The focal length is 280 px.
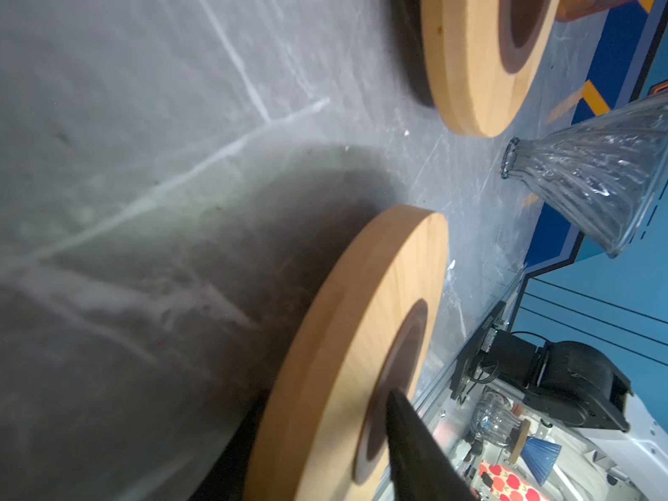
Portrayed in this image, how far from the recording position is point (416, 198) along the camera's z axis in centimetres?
13.4

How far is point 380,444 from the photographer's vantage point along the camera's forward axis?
9.6 centimetres

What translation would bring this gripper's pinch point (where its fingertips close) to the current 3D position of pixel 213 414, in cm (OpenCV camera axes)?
(-3.3, -0.6, -1.4)

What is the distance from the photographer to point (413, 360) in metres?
0.112

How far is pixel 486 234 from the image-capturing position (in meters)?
0.262

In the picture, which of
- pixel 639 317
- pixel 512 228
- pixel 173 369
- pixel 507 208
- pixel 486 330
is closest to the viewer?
pixel 173 369

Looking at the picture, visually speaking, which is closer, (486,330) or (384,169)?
(384,169)

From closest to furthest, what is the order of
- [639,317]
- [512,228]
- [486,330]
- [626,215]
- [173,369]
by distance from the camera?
1. [173,369]
2. [626,215]
3. [512,228]
4. [486,330]
5. [639,317]

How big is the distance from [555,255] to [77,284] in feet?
2.487

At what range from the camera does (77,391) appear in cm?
5.4

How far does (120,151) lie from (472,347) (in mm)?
401

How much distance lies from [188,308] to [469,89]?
0.091m

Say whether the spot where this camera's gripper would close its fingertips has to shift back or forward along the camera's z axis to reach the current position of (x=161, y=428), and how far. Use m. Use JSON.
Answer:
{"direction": "back", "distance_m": 0.025}

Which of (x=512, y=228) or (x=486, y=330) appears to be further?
(x=486, y=330)

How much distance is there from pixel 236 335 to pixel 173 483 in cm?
4.1

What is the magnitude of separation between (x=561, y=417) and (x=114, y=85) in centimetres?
47.4

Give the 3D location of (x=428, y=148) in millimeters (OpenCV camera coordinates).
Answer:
(43, -43, 127)

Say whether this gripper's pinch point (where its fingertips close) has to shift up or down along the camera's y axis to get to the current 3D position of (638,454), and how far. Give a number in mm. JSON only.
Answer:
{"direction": "down", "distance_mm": 162}

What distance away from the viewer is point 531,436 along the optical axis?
2.183 ft

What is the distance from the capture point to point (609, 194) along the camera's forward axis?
17.6 centimetres

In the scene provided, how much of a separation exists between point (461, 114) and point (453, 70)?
1.5 cm

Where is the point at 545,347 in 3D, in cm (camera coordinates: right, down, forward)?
(28.4, 12.0, 38.0)

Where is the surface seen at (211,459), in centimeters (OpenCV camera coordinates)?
(-3.7, 5.9, 8.6)

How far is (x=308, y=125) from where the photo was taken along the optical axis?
0.074 metres

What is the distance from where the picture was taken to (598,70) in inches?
19.95

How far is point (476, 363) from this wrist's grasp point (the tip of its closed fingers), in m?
0.354

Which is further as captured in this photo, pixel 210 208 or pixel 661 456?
pixel 661 456
